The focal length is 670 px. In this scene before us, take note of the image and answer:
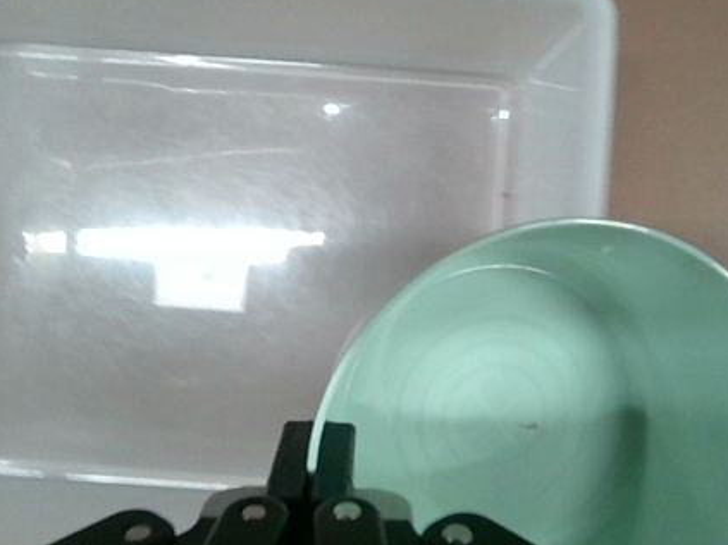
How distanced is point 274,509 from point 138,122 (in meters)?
0.261

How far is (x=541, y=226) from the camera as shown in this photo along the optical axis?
0.150 m

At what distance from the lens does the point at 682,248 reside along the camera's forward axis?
0.148 meters

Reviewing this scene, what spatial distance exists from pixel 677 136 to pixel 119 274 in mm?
292

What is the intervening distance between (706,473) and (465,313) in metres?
0.073

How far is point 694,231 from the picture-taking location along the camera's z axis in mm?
339

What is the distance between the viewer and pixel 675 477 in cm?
18.2

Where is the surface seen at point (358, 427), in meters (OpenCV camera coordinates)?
(-0.001, 0.043, 0.189)

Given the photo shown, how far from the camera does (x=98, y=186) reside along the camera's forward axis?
0.333 m

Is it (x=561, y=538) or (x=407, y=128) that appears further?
(x=407, y=128)

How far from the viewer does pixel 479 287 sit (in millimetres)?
188

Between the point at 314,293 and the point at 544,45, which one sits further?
the point at 314,293

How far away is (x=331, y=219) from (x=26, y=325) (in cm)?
16.3

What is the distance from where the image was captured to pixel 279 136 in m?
0.333

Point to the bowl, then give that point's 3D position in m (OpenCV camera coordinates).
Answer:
(577, 420), at (0.062, 0.043, 0.197)

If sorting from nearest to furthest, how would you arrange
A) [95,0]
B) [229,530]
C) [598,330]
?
[229,530] < [598,330] < [95,0]

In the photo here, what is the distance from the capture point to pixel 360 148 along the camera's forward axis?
1.096ft

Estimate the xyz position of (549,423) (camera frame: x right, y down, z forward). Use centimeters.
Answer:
(5.4, 4.4, 19.8)
